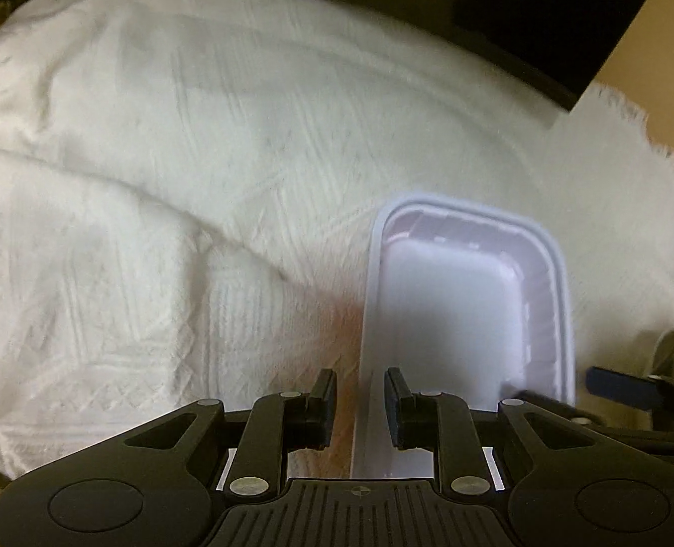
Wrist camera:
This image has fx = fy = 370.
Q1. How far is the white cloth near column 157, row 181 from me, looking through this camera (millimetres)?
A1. 193

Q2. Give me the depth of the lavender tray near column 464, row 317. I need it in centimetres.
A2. 20.5

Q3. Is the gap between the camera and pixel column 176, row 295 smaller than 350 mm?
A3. Yes

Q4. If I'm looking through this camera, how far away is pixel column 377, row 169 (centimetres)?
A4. 23.0

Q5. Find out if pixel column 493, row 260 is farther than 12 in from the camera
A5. No

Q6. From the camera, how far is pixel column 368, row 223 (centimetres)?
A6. 21.7

